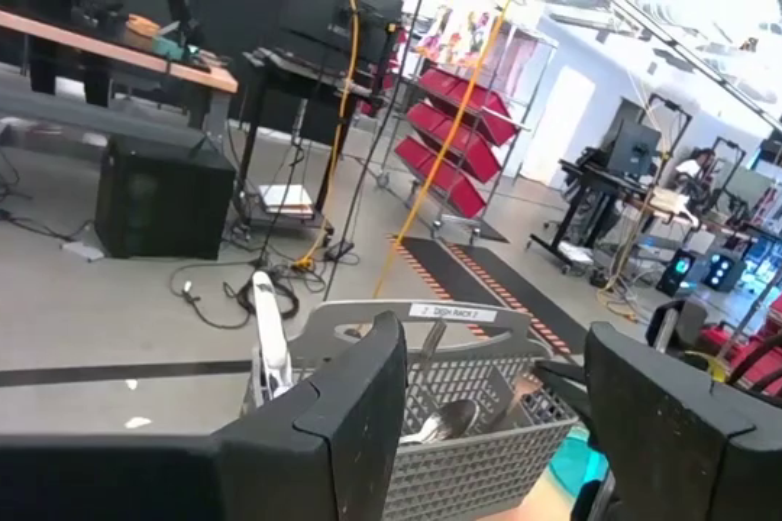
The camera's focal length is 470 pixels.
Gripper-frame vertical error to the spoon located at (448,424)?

20.3 cm down

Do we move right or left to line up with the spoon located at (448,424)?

Left

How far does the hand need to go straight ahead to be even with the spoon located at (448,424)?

22.6 cm

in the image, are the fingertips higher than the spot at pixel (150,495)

Yes

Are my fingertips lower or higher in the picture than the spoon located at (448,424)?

Higher

